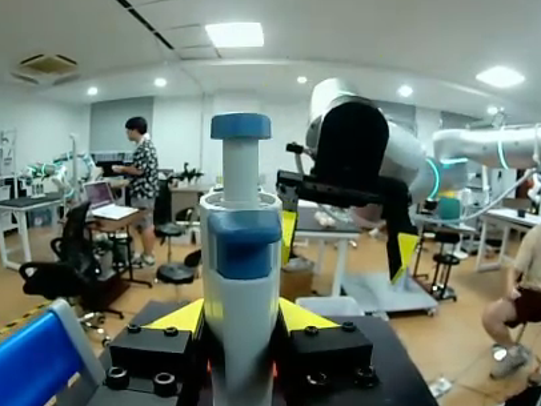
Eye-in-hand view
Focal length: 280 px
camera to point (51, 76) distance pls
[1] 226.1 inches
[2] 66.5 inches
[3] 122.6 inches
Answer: 3
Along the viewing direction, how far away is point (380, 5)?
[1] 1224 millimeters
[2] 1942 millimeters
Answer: 2
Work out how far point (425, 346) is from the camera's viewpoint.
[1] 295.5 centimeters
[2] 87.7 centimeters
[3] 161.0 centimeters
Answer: 3
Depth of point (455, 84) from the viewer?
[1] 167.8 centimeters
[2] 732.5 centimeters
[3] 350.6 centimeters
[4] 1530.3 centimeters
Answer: 3
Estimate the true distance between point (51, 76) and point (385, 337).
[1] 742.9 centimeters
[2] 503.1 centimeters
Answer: 2
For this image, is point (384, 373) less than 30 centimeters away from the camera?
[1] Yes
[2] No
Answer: 2
